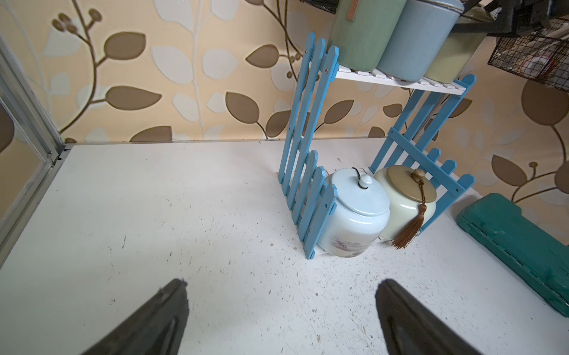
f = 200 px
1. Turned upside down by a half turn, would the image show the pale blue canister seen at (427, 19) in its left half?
Yes
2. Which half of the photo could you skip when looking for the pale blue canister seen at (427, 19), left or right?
Left
